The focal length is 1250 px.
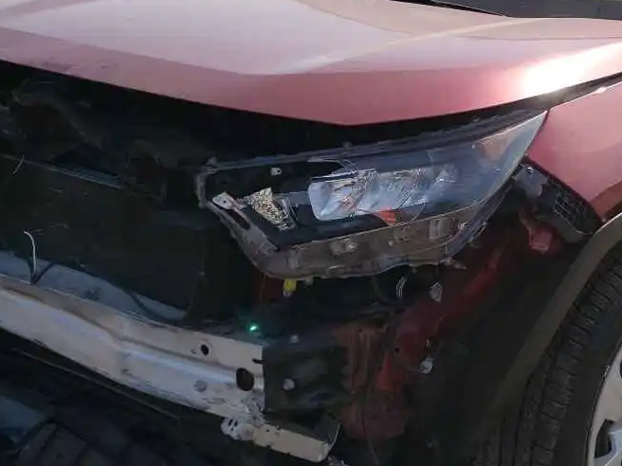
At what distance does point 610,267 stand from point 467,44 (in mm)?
614

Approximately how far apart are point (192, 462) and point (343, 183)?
87cm

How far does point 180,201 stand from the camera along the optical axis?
108 inches

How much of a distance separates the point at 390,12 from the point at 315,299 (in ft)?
3.37

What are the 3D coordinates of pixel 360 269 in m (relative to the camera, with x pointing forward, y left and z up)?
(2.48, -0.10, -0.07)

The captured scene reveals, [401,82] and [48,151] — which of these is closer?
[401,82]

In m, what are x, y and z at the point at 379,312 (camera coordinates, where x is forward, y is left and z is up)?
(2.54, -0.14, -0.16)

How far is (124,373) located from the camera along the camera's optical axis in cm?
275

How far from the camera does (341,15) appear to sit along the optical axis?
3.25m

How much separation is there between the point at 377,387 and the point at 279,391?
20 cm

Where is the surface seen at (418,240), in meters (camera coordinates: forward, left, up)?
(2.47, -0.21, -0.01)

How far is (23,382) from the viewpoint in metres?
3.25

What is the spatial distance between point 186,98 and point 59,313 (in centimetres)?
63

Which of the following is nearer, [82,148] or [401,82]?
[401,82]

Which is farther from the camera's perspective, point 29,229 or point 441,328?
point 29,229

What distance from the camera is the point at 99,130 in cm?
288

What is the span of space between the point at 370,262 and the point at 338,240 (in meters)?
0.08

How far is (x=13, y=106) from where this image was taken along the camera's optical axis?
308 centimetres

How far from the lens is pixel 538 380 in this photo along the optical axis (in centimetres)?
274

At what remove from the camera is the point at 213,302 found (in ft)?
8.79

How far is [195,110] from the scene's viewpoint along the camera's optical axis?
9.42ft
